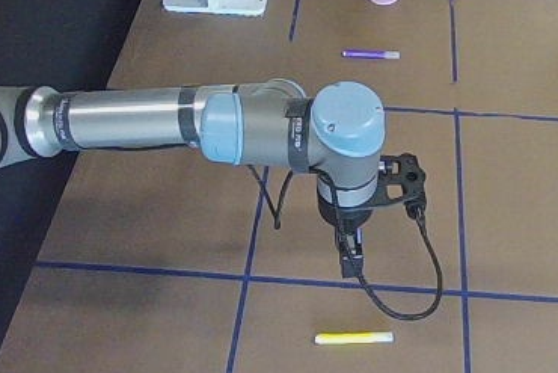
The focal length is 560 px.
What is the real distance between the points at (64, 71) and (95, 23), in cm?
19.1
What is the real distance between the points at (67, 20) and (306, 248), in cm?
74.9
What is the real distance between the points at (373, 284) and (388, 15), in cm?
69.4
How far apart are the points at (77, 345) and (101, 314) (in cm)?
5.8
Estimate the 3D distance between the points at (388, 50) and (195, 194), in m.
0.554
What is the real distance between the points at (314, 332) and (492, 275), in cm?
34.0
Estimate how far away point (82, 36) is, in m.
1.337
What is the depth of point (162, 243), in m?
1.060
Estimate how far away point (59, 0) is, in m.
1.205
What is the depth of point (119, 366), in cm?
93.8
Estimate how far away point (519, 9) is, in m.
1.425
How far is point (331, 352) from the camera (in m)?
0.951
